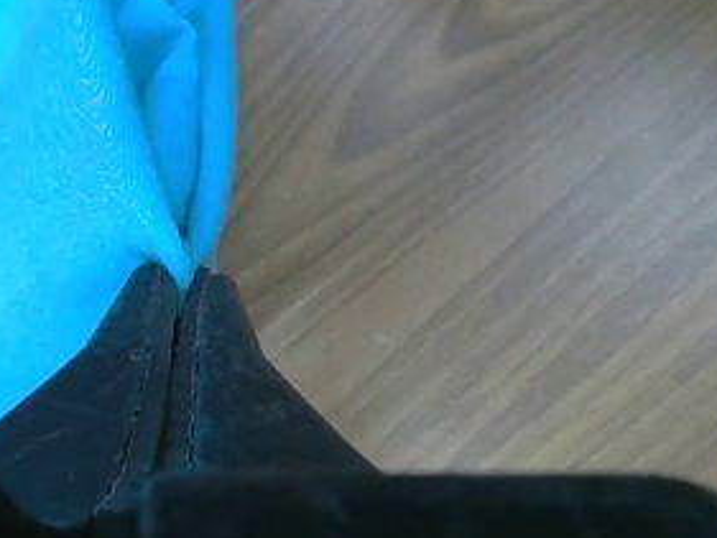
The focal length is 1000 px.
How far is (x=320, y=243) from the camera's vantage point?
0.239 m

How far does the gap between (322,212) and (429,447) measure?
0.201 feet

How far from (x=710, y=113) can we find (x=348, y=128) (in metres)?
0.083

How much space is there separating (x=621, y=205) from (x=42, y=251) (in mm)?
132

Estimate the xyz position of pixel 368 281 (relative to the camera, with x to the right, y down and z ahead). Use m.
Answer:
(0.002, 0.003, 0.240)

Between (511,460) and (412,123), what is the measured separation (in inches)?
3.26

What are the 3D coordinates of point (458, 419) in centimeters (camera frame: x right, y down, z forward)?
(2.3, 3.5, 24.5)

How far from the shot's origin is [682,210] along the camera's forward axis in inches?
9.46

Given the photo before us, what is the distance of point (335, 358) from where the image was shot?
242 millimetres

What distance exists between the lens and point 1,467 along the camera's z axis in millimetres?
74

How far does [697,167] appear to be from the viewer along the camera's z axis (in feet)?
0.785

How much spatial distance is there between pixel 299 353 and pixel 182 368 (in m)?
0.141

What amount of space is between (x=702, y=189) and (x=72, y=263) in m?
0.145

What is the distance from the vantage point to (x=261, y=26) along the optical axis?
0.761 ft

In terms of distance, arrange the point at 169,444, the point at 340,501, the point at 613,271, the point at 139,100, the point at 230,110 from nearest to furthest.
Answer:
the point at 340,501 < the point at 169,444 < the point at 139,100 < the point at 230,110 < the point at 613,271

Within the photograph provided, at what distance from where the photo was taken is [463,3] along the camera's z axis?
233 millimetres

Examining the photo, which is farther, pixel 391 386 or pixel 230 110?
pixel 391 386

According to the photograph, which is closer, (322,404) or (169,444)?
(169,444)

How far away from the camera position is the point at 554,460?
0.247 metres

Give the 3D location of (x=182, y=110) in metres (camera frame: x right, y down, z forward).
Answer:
(-0.037, -0.033, 0.207)

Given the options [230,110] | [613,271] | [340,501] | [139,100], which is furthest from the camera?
[613,271]

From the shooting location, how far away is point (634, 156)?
238 millimetres

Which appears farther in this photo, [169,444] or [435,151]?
[435,151]
